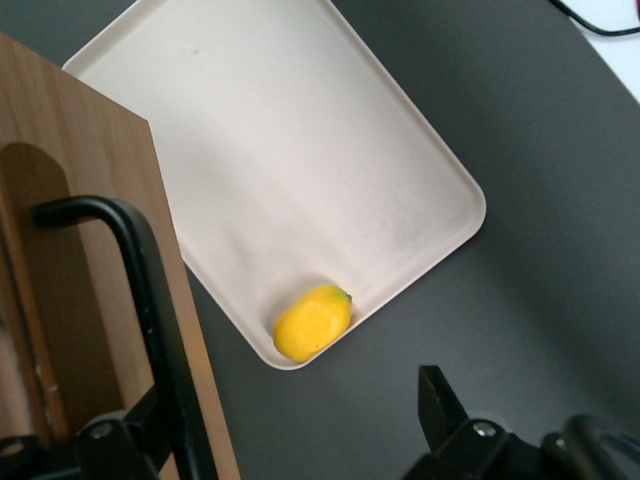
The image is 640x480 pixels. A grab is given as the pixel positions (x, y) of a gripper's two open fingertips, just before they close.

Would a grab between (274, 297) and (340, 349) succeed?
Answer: Yes

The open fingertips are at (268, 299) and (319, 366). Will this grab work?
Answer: Yes

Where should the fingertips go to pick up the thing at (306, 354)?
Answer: [[291, 288], [335, 346]]

